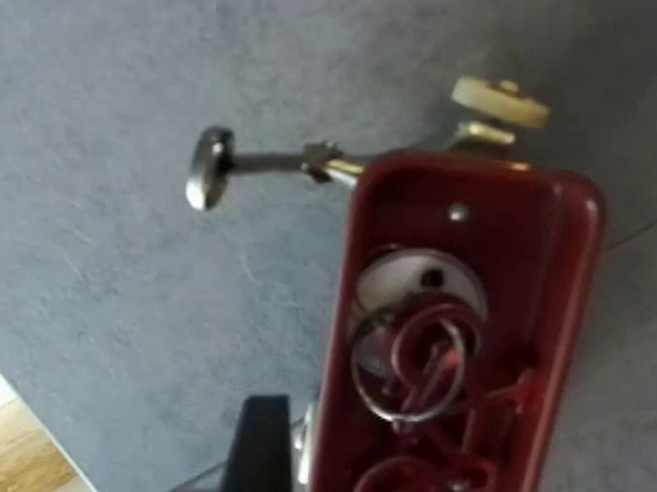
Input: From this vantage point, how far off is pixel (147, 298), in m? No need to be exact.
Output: 0.22 m
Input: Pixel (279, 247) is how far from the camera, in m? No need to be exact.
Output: 0.22 m
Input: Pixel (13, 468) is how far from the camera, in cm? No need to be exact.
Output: 111 cm
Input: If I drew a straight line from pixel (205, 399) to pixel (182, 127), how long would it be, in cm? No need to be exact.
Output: 7 cm
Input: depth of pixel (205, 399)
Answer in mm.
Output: 231 mm
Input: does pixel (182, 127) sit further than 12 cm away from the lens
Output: Yes
